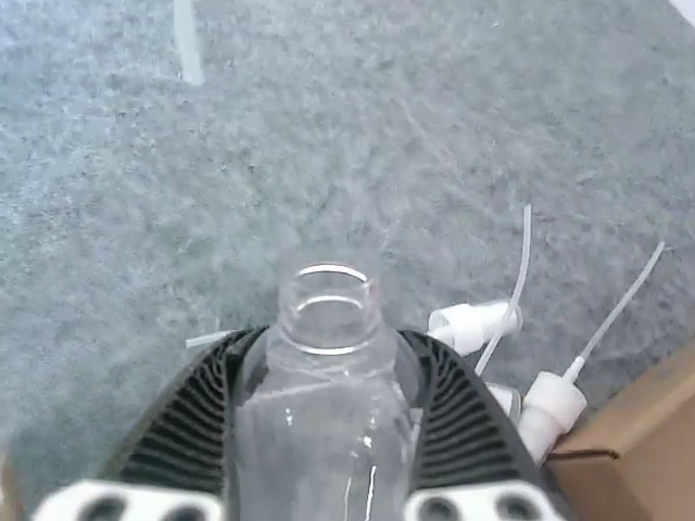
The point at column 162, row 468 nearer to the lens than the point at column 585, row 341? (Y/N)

Y

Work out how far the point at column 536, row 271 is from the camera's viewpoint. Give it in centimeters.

25.2 centimetres

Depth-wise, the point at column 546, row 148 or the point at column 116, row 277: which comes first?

the point at column 116, row 277

